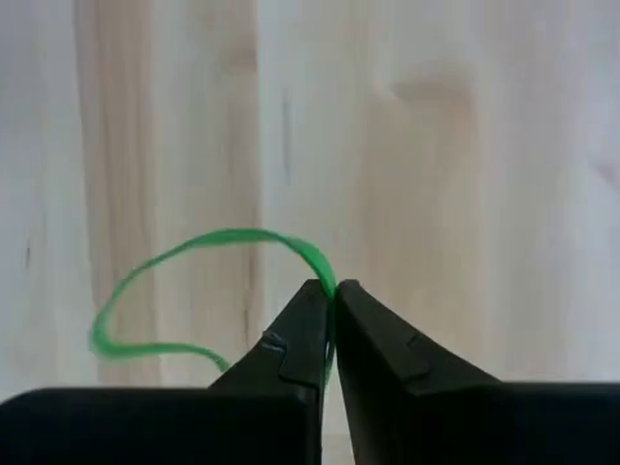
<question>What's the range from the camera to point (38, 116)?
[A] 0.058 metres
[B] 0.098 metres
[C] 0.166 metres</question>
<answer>[C]</answer>
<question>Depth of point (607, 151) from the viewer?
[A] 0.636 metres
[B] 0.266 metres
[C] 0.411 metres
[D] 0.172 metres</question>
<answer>[D]</answer>
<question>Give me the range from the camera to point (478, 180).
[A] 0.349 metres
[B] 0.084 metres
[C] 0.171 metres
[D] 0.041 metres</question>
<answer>[C]</answer>
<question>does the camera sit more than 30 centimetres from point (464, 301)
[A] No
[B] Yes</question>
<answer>[A]</answer>
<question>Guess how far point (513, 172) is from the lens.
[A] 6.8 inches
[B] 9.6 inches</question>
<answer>[A]</answer>
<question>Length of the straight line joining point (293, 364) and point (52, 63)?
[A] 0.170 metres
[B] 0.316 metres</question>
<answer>[A]</answer>
